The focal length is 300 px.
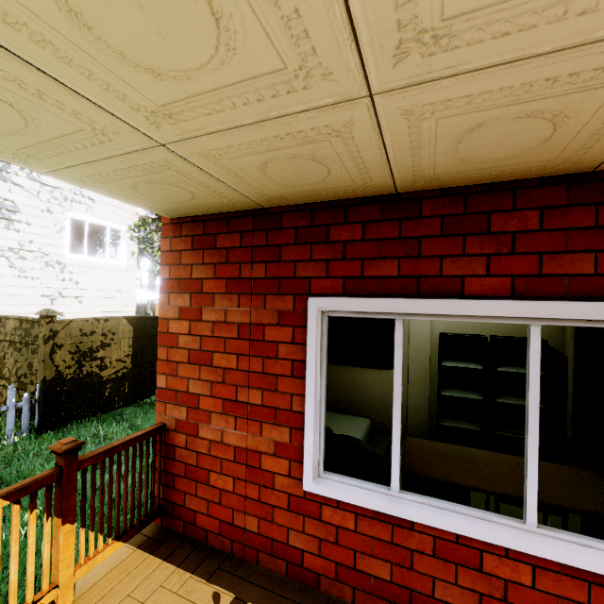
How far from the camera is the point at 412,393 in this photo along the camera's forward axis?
182 inches

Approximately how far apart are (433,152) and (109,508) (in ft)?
10.5

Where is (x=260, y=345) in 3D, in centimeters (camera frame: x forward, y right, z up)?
(238, -32, -35)

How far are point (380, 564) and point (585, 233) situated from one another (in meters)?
2.37

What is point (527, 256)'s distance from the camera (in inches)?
67.9

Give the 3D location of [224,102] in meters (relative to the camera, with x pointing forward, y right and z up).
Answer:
(1.14, -0.29, 0.75)

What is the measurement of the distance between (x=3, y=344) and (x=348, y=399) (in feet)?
26.1

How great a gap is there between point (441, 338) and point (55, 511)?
4.27 metres

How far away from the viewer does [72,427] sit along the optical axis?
21.7 feet

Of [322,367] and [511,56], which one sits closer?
[511,56]

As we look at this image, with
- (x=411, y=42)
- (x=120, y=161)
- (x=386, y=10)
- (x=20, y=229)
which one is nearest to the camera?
(x=386, y=10)

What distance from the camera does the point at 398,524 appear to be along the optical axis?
1.96m

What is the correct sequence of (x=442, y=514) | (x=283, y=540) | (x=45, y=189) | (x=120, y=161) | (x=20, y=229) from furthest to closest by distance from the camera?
(x=45, y=189) → (x=20, y=229) → (x=283, y=540) → (x=442, y=514) → (x=120, y=161)

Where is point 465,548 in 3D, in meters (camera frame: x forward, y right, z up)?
(1.82, 0.98, -1.48)

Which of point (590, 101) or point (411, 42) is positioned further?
point (590, 101)

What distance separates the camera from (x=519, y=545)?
1.69 metres

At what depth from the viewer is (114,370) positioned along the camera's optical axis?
302 inches

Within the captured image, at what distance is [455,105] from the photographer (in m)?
1.12

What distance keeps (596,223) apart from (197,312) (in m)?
2.73

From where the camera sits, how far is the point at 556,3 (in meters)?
0.74

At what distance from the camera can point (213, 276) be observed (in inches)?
101

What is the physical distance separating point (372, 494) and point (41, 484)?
2090mm

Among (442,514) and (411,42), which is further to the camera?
(442,514)
